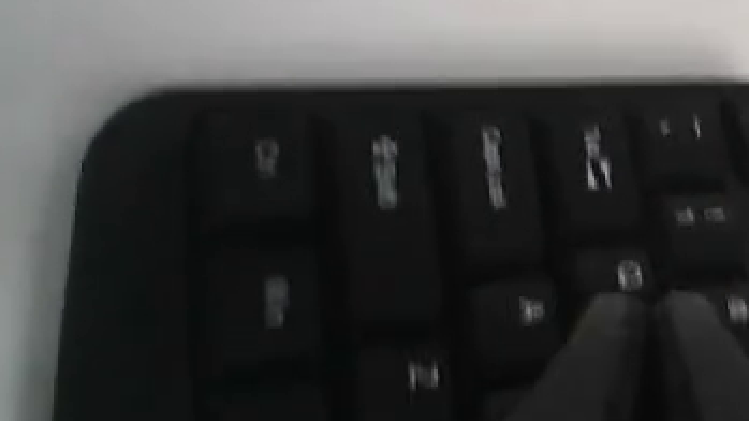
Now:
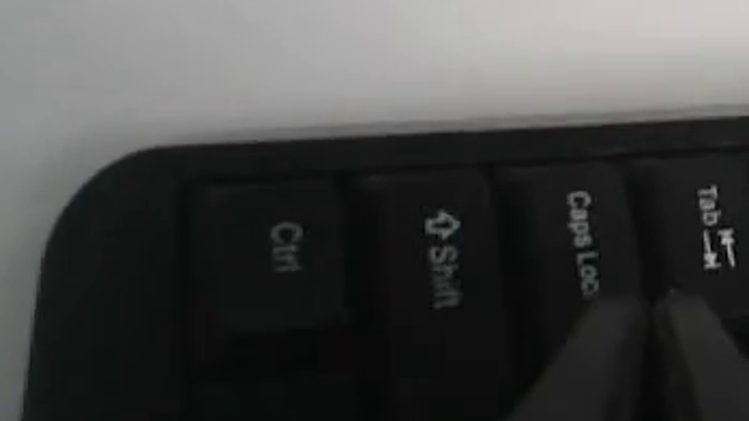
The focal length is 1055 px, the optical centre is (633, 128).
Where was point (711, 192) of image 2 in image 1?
[594, 133]
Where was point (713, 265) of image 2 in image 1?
[594, 187]
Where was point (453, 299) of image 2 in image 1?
[393, 203]
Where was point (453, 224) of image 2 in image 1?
[393, 148]
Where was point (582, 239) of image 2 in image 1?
[493, 164]
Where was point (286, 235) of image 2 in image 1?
[266, 150]
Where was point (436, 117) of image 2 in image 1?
[383, 78]
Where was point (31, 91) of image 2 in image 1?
[70, 52]
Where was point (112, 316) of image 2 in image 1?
[140, 209]
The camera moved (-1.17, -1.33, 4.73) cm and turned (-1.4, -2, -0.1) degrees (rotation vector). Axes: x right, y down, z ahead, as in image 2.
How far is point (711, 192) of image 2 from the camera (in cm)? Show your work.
In image 1: (594, 133)
Lens distortion: small
Corrected for the turn = (594, 133) rotated by (1.4, 2, 0.1) degrees = (631, 107)
Disparity in y = 107 - 192 = -85 px
Pixels from centre = 107 - 128 = -21 px
Depth = (focal length * move down - pixels from centre * move ahead) / disparity = (1055 * (-1.33) - (-21) * 4.73) / (-85) = (-1403.15 - (-99.33)) / (-85) = -1303.82 / (-85) = 15.3 cm
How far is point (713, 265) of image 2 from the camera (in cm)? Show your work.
In image 1: (594, 187)
Lens distortion: small
Corrected for the turn = (594, 187) rotated by (1.4, 2, 0.1) degrees = (631, 161)
Disparity in y = 161 - 265 = -104 px
Pixels from centre = 161 - 128 = 33 px
Depth = (focal length * move down - pixels from centre * move ahead) / disparity = (1055 * (-1.33) - 33 * 4.73) / (-104) = (-1403.15 - 156.09) / (-104) = -1559.24 / (-104) = 15.0 cm
